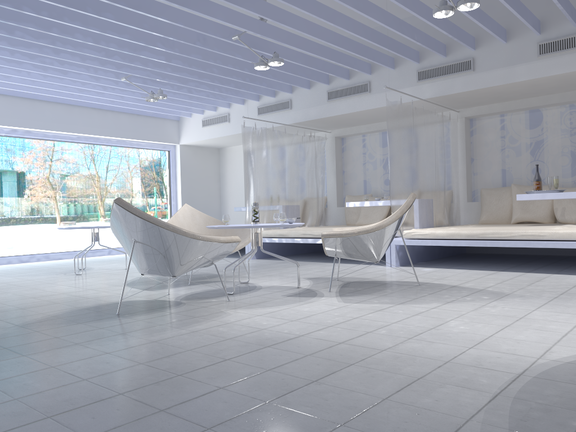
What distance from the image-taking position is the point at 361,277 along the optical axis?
471cm

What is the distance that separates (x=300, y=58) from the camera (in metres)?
6.14

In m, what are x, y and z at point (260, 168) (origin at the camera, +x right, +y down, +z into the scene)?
(-0.39, -0.68, 7.13)

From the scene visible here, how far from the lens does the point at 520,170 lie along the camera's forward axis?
21.8ft

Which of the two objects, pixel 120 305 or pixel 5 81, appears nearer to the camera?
pixel 120 305

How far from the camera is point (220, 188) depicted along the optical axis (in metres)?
10.2

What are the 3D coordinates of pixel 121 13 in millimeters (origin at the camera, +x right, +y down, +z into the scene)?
(-1562, -1906, 4689)

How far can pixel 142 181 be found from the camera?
1089 centimetres

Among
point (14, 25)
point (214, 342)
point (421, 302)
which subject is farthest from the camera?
point (14, 25)

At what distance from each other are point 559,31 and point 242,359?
5.04 m

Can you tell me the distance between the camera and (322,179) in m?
8.23

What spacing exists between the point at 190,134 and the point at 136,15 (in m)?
4.50

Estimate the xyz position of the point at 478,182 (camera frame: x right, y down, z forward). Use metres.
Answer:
(2.68, -0.47, 7.01)

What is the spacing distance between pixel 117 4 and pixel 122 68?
2.06 metres

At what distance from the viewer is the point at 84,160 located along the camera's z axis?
9916mm

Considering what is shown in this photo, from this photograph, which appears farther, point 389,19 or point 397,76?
point 397,76

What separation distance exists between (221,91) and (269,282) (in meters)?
3.92

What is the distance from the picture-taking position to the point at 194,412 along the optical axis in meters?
1.57

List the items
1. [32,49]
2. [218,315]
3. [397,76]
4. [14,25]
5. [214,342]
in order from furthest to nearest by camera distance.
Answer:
[397,76], [32,49], [14,25], [218,315], [214,342]

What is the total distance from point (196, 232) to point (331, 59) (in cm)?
268

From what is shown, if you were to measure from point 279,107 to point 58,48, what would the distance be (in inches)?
134

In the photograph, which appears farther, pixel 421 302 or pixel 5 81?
pixel 5 81

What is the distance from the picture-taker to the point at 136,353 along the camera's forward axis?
2277mm
